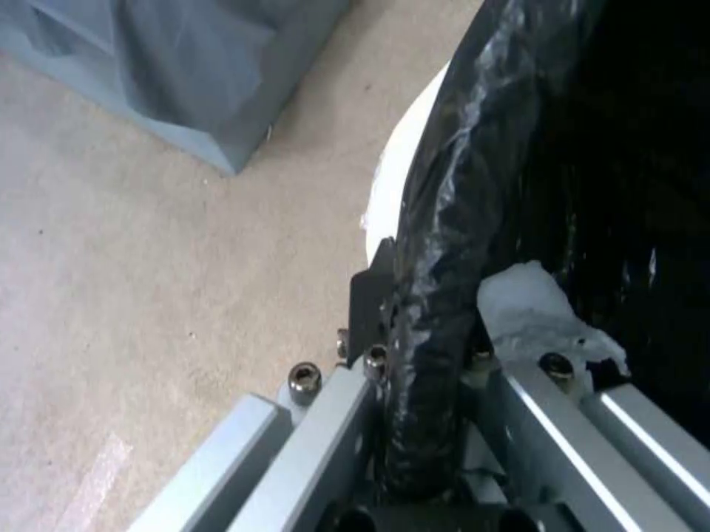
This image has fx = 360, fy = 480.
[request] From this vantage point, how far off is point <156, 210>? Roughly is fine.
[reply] Measured from the camera, point <156, 210> is 64 cm away.
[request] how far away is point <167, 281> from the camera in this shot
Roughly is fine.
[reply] Seen from the camera, point <167, 281> lies at a depth of 57 cm.
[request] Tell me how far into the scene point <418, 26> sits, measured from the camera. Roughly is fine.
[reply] Point <418, 26> is at a depth of 62 cm.
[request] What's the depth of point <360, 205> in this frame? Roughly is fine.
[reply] Measured from the camera, point <360, 205> is 52 cm away.
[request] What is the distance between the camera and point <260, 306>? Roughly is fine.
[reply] Measured from the camera, point <260, 306> is 50 cm away.
